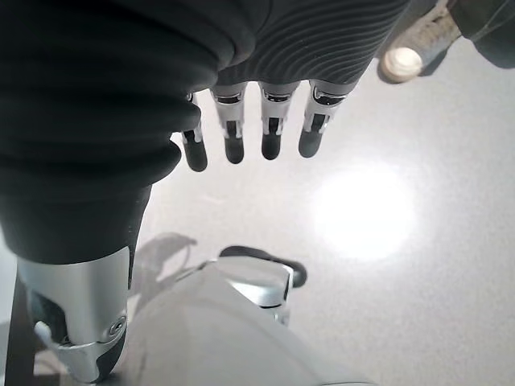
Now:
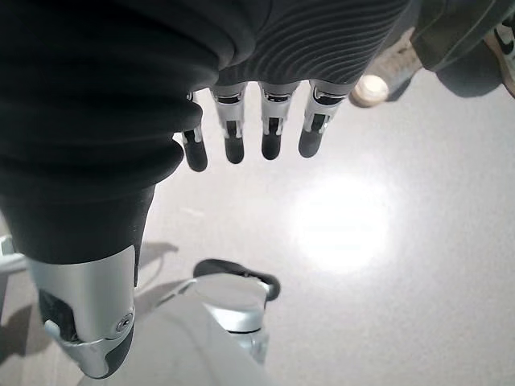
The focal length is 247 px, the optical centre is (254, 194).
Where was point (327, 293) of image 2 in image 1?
[356, 281]
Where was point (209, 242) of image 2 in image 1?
[233, 229]
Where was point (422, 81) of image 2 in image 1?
[459, 52]
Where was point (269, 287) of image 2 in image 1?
[294, 273]
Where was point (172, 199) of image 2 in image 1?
[195, 187]
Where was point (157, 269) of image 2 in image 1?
[185, 255]
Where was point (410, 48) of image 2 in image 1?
[447, 16]
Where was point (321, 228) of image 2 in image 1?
[349, 214]
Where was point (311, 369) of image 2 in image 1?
[340, 357]
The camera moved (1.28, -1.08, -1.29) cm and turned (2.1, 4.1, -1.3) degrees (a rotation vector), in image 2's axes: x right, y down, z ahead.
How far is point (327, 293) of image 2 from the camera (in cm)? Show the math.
In image 1: (356, 281)
Lens distortion: small
Without the rotation = (356, 281) rotated by (-2.1, -4.1, 1.3) degrees = (335, 291)
Disparity in x = 335 - 327 = 8 px, too small to triangulate
Depth by eye ≈ 52.7 cm
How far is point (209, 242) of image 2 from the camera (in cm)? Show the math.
In image 1: (233, 229)
Lens distortion: small
Without the rotation = (233, 229) rotated by (-2.1, -4.1, 1.3) degrees = (214, 238)
Disparity in x = 214 - 209 = 5 px, too small to triangulate
Depth by eye ≈ 54.9 cm
